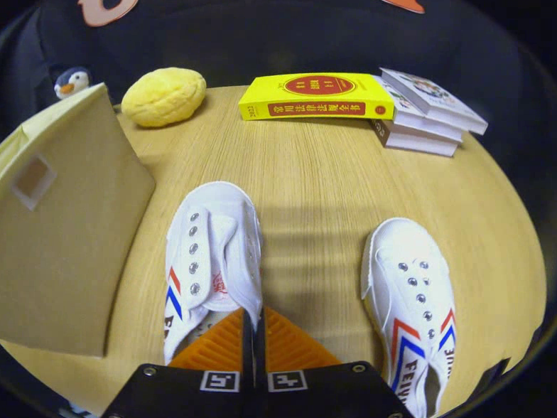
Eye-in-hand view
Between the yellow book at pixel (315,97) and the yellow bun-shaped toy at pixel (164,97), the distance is 0.250m.
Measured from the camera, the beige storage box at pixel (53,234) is 0.107m away.
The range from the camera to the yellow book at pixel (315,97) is 0.334m.
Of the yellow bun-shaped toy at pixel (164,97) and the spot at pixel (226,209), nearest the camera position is the spot at pixel (226,209).
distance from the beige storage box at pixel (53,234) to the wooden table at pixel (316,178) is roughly 0.278m
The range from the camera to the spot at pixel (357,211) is 0.248m.
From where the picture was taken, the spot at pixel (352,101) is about 0.321m away.
